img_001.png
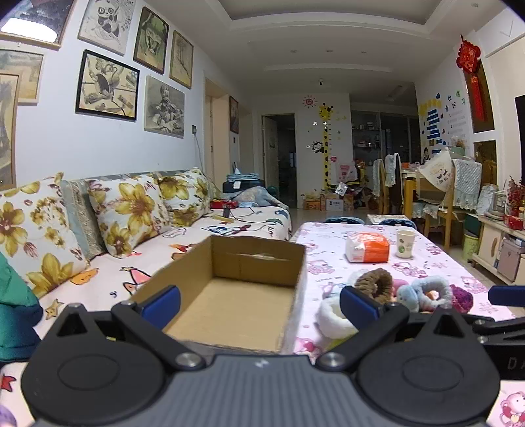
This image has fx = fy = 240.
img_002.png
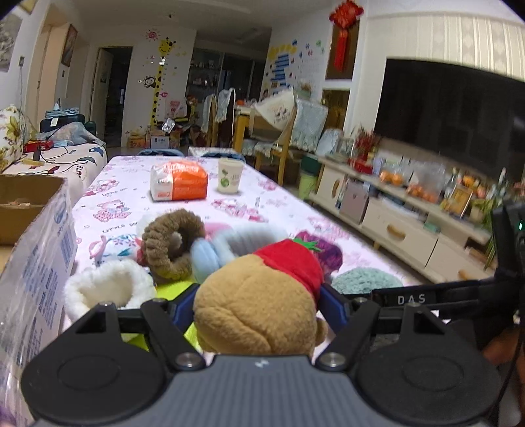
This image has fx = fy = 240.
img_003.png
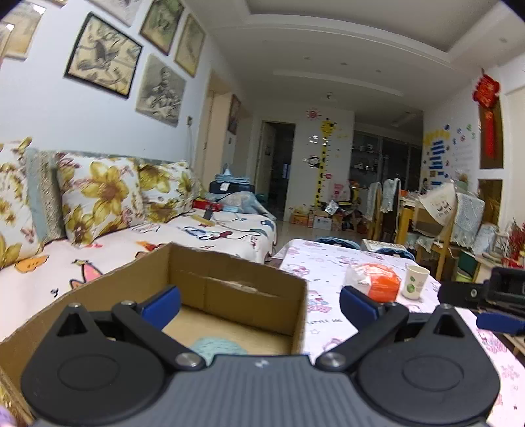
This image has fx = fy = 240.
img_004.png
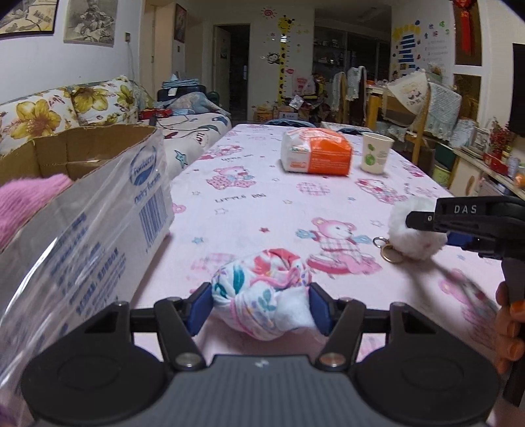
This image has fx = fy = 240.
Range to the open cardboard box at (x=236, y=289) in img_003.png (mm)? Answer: I'd estimate 294 mm.
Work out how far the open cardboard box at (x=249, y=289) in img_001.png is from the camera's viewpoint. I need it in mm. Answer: Estimated at 442 mm.
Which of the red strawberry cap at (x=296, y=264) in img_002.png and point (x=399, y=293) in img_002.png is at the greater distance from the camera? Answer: That's point (x=399, y=293) in img_002.png.
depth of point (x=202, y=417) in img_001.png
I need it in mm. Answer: Close to 40 mm.
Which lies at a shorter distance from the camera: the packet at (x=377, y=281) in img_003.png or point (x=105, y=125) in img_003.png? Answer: That would be the packet at (x=377, y=281) in img_003.png.
